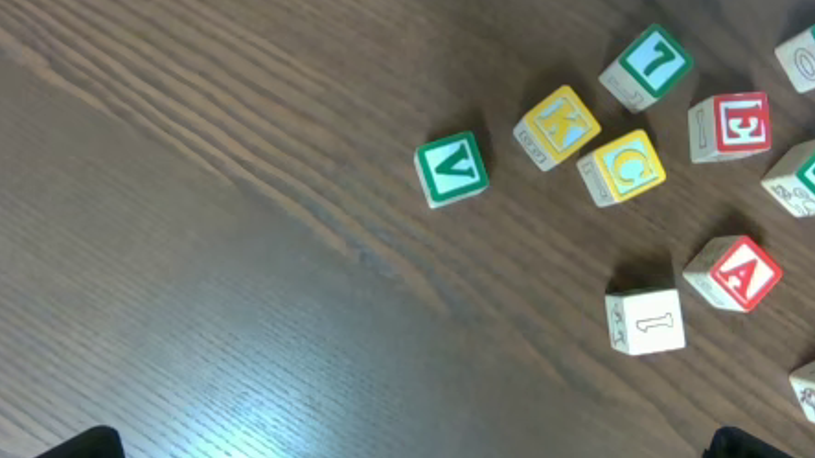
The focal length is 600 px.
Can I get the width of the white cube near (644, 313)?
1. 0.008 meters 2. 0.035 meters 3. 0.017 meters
2

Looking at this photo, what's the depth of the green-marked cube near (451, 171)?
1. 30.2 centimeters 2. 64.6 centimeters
1

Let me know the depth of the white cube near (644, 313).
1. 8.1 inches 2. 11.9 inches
2

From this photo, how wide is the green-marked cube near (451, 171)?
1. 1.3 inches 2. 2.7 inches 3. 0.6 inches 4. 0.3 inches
1

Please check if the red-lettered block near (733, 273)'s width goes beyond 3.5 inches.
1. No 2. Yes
1

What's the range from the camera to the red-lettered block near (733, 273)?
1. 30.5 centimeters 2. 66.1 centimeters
1

